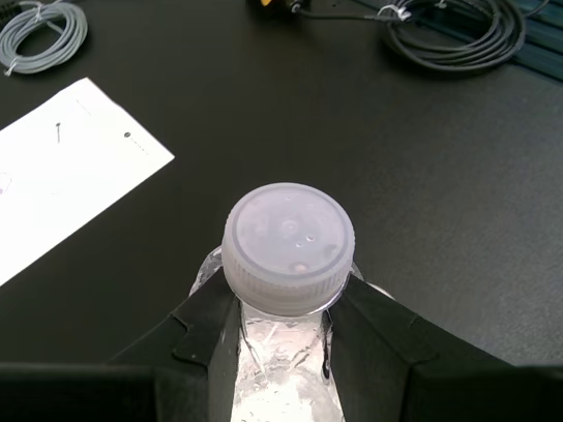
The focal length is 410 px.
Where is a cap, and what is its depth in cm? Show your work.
Pixel: (289, 234)
Opposite edges: (275, 315), (299, 184)
Size in the image = sqrt((299 - 275)^2 + (315 - 184)^2) = 133 px
Physical size: about 3.0 cm
Depth = focal length * physical size / size in the image = 410 * 3.0 / 133 = 9.2 cm
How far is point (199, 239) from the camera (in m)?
0.388
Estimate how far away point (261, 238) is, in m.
0.085
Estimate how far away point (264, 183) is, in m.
0.412
